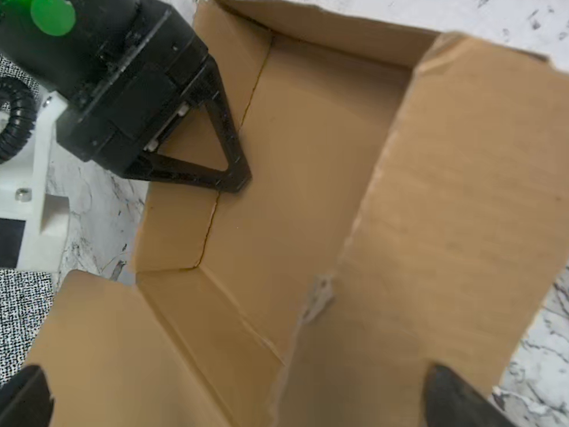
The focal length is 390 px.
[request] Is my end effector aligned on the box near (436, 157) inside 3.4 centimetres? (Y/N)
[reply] N
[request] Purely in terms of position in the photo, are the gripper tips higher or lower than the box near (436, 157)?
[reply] lower
